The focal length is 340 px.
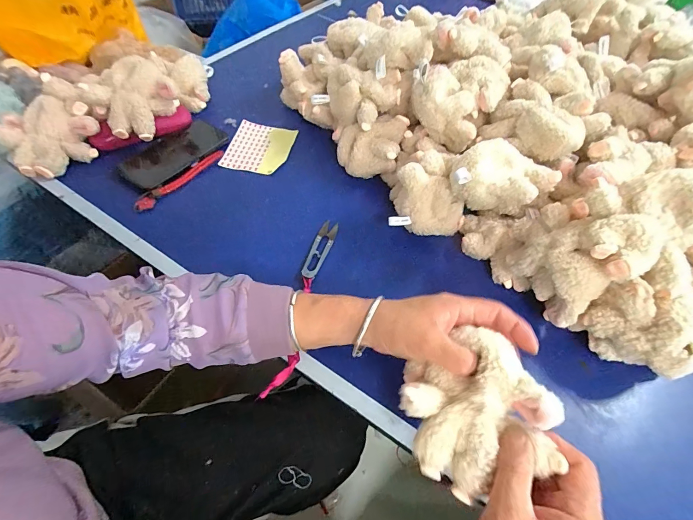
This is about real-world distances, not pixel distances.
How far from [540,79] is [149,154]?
60.0 centimetres

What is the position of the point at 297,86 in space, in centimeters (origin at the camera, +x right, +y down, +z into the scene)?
(-8.3, -29.6, 57.1)

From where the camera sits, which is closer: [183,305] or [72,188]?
[183,305]

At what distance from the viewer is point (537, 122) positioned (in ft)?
1.359

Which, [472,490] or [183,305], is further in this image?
[183,305]

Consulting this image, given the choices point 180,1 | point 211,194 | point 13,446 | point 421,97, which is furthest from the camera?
point 180,1

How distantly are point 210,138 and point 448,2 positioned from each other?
92.0 cm

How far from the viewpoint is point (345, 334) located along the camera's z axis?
0.323m

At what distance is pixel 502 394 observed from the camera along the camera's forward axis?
261mm

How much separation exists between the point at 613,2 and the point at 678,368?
70.2 cm

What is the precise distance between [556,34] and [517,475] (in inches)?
23.36

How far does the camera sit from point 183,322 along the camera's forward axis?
1.050ft

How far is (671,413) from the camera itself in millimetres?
356

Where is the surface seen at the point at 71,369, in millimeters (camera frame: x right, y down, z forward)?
(-202, 80, 245)

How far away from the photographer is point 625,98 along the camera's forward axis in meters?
0.443

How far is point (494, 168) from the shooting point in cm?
37.0

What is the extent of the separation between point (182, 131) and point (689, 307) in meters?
0.698

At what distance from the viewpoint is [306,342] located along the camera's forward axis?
332mm

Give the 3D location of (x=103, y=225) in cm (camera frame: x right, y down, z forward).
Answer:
(-32.4, -4.6, 44.7)

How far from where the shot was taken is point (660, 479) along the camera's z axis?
1.047 ft

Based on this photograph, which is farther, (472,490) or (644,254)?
(644,254)

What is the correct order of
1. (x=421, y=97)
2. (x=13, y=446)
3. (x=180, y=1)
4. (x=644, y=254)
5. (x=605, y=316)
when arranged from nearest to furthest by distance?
(x=13, y=446) → (x=644, y=254) → (x=605, y=316) → (x=421, y=97) → (x=180, y=1)

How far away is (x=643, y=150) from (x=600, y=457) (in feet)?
1.104
